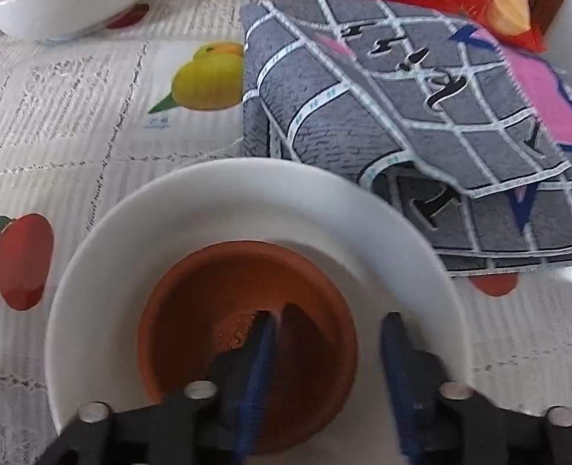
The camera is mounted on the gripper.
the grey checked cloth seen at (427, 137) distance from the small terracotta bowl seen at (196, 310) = 5.0 in
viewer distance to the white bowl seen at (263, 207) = 4.7 in
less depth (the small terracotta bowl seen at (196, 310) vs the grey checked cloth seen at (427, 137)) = the small terracotta bowl
